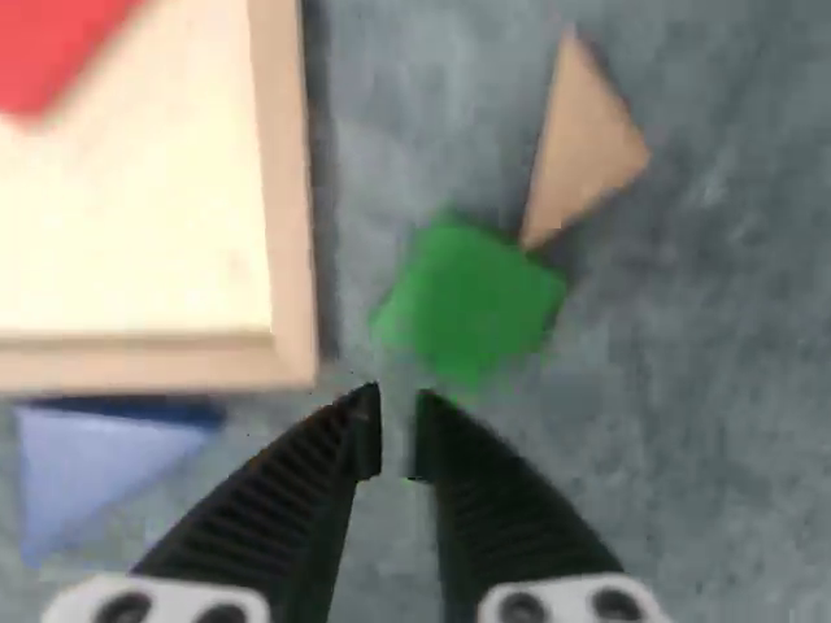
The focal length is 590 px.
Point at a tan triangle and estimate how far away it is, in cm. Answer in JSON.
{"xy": [583, 144], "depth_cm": 13.0}
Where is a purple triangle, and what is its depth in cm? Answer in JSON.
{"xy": [91, 454], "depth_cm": 14.6}
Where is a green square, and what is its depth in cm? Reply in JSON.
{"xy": [468, 303], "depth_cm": 13.7}
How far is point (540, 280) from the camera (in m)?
0.136
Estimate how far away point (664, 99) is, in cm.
13.4
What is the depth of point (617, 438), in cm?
15.6
